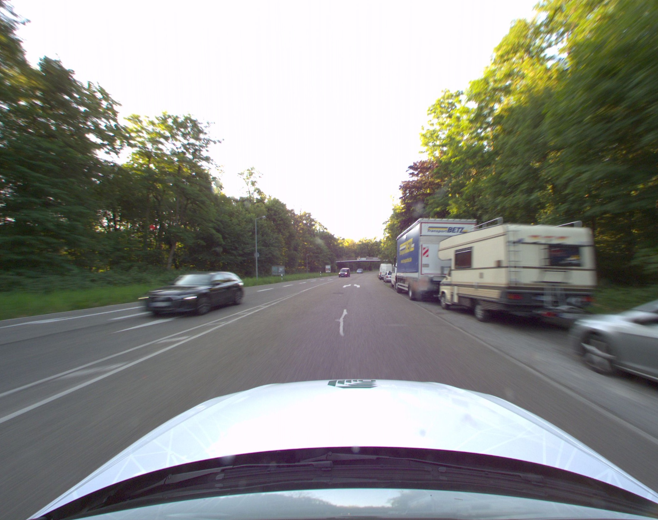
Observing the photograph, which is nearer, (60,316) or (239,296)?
(60,316)

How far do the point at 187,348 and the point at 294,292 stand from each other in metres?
13.9

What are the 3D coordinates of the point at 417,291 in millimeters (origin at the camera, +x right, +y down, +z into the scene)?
(4553, 1615, 14708)

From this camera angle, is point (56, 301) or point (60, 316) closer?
point (60, 316)

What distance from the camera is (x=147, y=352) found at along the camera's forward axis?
5628 millimetres

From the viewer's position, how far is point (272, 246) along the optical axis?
50.3 metres

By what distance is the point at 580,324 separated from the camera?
15.1ft

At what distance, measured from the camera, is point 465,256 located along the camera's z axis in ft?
31.1

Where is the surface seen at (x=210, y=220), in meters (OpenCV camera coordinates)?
(-13.22, -4.36, 34.36)

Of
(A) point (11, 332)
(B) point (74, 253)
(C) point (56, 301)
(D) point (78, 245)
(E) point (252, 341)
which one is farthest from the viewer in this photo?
(B) point (74, 253)

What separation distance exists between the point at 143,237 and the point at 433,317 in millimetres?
33411

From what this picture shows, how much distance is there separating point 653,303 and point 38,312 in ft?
53.7

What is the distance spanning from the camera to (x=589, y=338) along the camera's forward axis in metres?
4.46

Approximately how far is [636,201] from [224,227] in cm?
3593

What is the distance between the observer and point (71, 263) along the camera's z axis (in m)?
21.9

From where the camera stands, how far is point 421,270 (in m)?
13.1

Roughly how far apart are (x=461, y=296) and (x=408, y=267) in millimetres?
6175

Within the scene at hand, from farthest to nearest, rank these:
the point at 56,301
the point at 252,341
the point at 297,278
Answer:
the point at 297,278
the point at 56,301
the point at 252,341

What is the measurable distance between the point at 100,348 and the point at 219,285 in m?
5.76

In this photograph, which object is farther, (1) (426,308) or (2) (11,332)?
(1) (426,308)

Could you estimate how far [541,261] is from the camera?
6.92 metres

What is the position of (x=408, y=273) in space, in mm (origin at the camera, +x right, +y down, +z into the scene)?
(4405, 737, 15781)

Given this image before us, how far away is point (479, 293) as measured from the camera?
8.35 m
